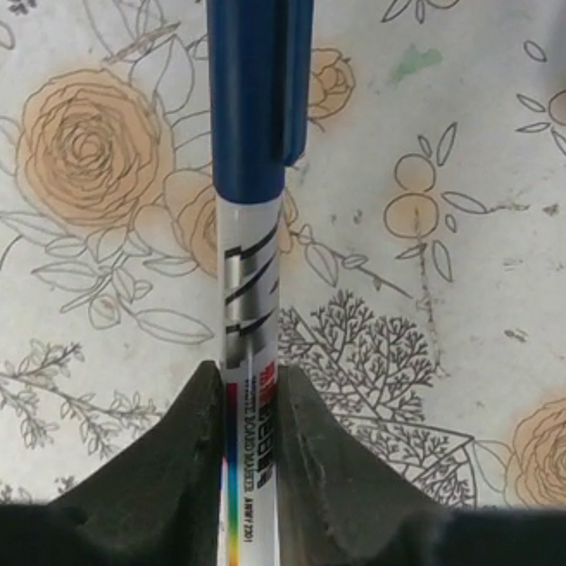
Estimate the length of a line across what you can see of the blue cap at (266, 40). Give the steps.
Physical size ≈ 1.3 cm
Opposite edges: (209, 42), (309, 40)
Apparent size = √((309 - 209)² + (42 - 40)²) = 100 px
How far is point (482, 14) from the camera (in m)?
0.164
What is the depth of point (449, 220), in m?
0.177
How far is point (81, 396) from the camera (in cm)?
20.3
